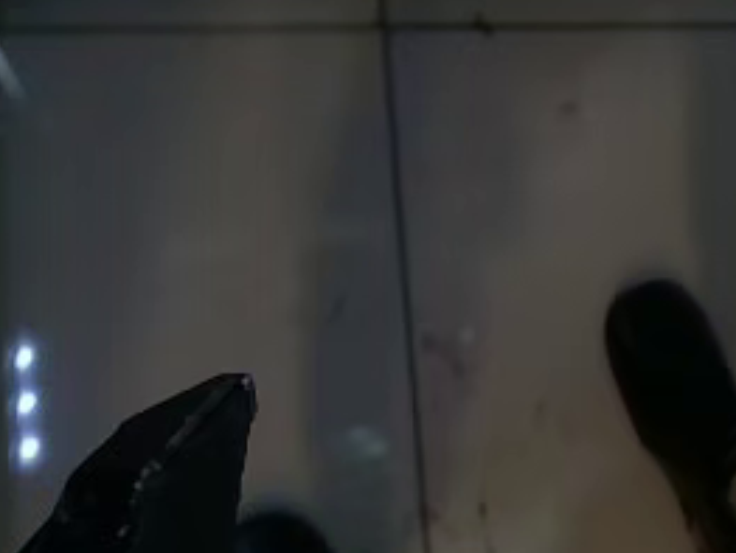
Need depth of the spot at column 571, row 99 from the camera. [inches]
Answer: 26.4 inches.
depth from camera for the spot at column 445, row 495
[inches]
Answer: 25.6 inches.
Estimate depth: the spot at column 405, row 301. [inches]
Answer: 25.6 inches.
Say how far the spot at column 571, row 99 is from the spot at column 445, row 495. [inches]
Answer: 9.7 inches.
